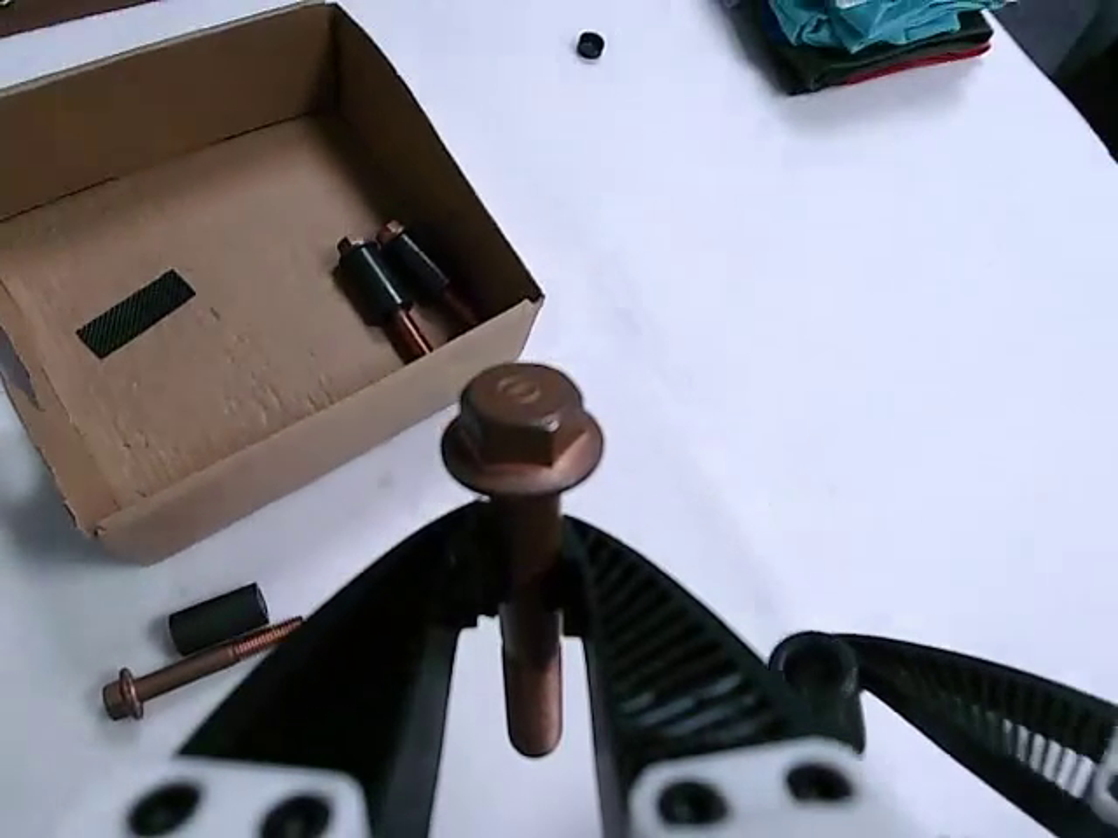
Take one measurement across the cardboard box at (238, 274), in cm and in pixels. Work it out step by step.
True span: about 19.2 cm
Opposite edges: (124, 57), (338, 465)
Span in pixels = sqrt((338 - 124)^2 + (465 - 57)^2) = 461 px
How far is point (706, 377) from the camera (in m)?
0.414
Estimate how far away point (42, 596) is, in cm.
31.1
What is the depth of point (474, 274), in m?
0.380
